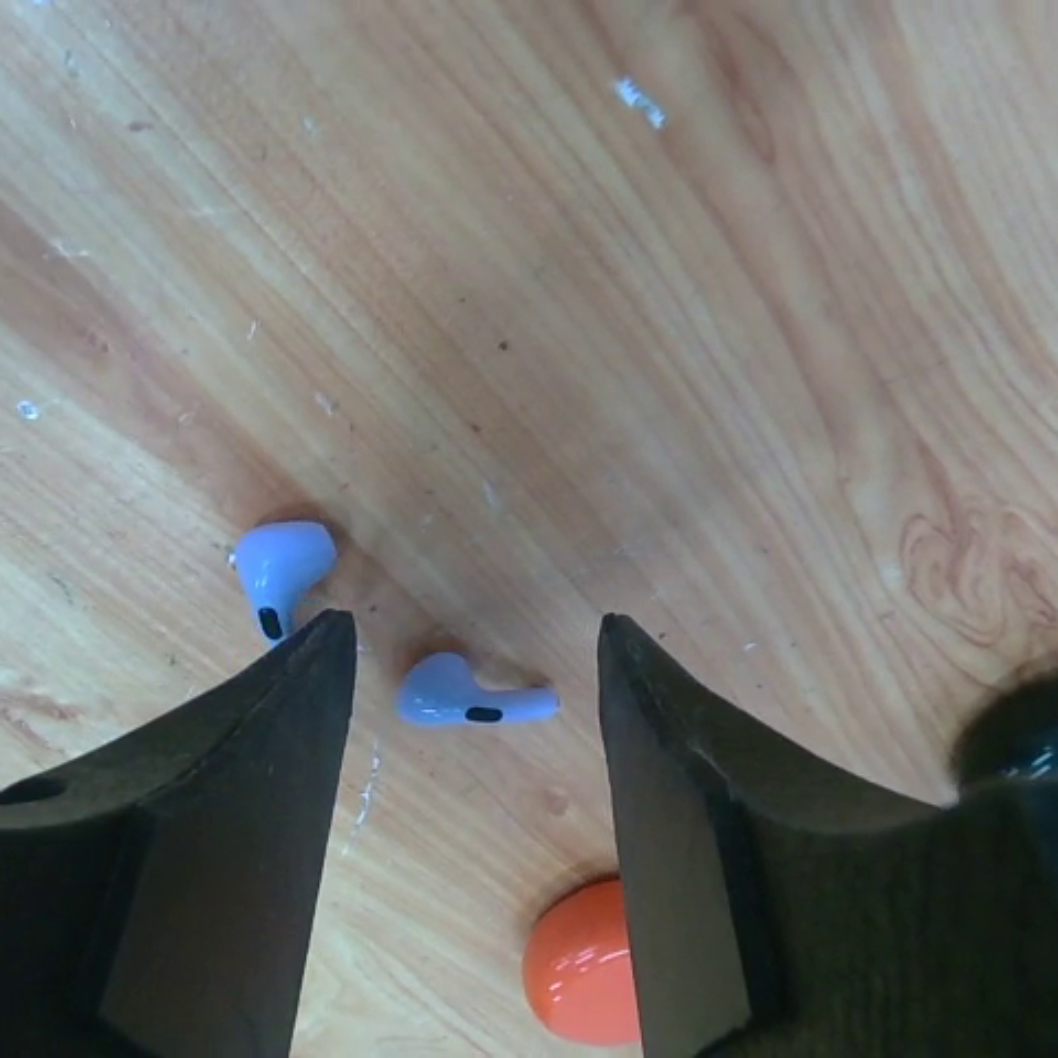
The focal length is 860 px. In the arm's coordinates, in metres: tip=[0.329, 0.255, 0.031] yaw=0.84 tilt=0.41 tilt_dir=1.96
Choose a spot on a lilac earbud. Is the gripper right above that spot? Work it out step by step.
Lilac earbud: at (281, 556)
Going straight down, the gripper lands at: (462, 590)
Error right in the picture ≈ -0.031 m
Error up in the picture ≈ 0.015 m
Picture right, in the arm's axes = (cos(yaw), sin(yaw)) = (cos(0.84), sin(0.84)) = (0.667, 0.745)
Picture up, in the arm's axes = (-sin(yaw), cos(yaw)) = (-0.745, 0.667)
Move = error right * picture right + error up * picture up = -0.031 * (0.667, 0.745) + 0.015 * (-0.745, 0.667) = (-0.032, -0.013) m
Target = tip + move = (0.329, 0.255) + (-0.032, -0.013) = (0.297, 0.242) m
Length of the move = sqrt((-0.032)^2 + (-0.013)^2) = 0.035 m
Lined up (within 0.02 m)? 0.035 >= 0.02, so no
